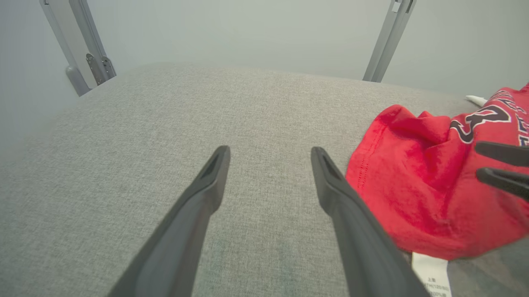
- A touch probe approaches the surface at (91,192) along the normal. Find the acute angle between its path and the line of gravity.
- approx. 0°
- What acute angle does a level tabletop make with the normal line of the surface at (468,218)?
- approx. 70°
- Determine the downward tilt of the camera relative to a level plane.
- approx. 47°
